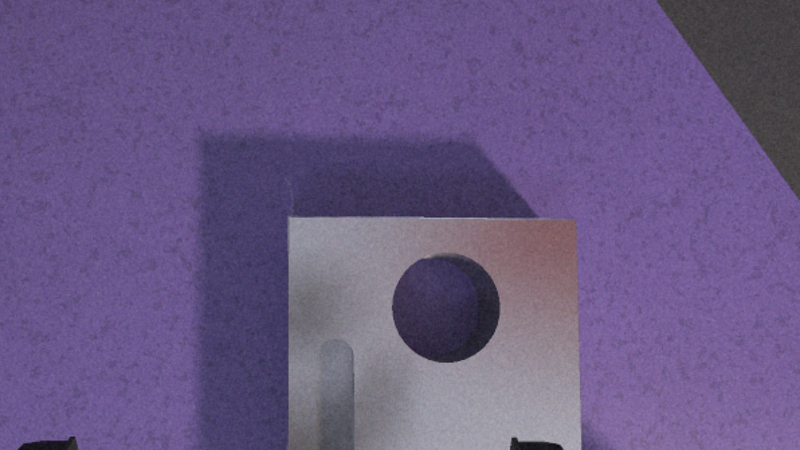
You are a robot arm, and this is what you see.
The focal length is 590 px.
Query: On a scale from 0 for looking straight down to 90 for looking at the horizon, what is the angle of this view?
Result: 12 degrees
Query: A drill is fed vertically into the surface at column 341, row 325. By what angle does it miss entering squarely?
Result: 0 degrees
